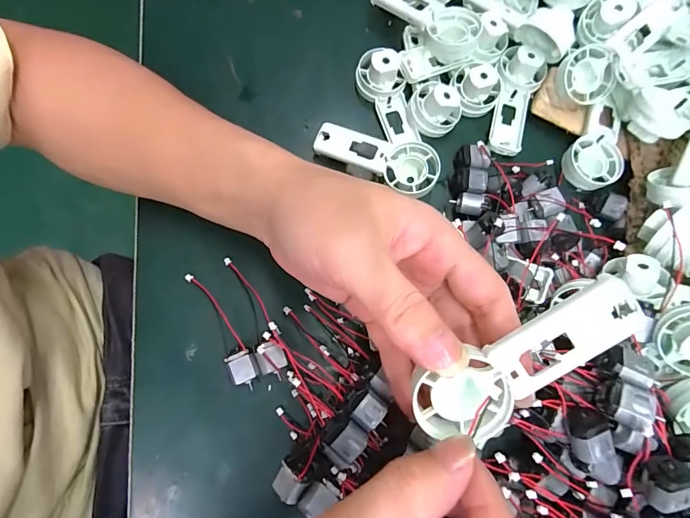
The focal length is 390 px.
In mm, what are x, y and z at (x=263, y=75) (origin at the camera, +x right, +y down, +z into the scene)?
(-71, -161, 340)

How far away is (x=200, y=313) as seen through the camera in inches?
10.72

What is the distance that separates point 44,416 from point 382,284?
0.338 metres

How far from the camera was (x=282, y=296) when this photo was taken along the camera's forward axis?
0.907ft

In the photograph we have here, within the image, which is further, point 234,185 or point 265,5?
point 265,5

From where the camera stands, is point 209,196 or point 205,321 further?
point 205,321

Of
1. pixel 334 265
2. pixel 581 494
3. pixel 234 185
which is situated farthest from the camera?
pixel 581 494

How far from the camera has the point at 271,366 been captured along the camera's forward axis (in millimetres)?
252

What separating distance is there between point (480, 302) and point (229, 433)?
0.623ft

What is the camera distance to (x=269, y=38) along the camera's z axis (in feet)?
1.089

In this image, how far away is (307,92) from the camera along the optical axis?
0.346m

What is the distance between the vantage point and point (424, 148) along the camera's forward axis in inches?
11.04

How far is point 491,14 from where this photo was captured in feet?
0.973

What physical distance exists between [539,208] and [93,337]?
1.363 ft

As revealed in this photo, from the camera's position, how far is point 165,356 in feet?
0.867

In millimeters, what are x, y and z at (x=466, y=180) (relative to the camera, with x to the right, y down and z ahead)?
(89, -57, 285)

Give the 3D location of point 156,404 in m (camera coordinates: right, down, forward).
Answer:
(-0.124, 0.096, 0.255)

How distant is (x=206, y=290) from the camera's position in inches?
10.77

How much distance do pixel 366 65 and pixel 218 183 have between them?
174 millimetres

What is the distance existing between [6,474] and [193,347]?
171mm

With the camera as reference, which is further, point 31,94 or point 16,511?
point 16,511

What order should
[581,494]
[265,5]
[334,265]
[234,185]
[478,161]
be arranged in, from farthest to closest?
[265,5]
[478,161]
[581,494]
[234,185]
[334,265]

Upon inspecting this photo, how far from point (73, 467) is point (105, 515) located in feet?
0.232
